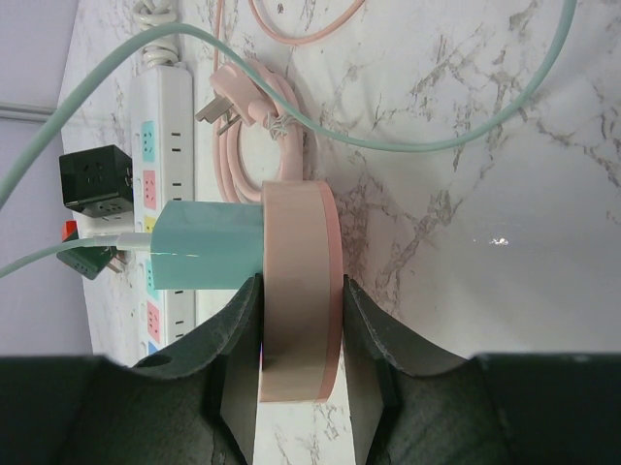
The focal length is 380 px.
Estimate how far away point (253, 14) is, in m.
0.25
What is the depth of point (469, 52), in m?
0.14
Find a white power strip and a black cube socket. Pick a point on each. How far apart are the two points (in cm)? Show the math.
White power strip: pixel (160, 97), depth ≈ 30.7 cm
Black cube socket: pixel (95, 174), depth ≈ 39.2 cm
Offset in the image plane ≈ 11.3 cm
Depth offset = 39.2 - 30.7 = 8.5 cm
Straight-line distance = √(offset in the image plane² + depth offset²) = √(11.3² + 8.5²) = 14.1 cm
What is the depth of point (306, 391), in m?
0.14
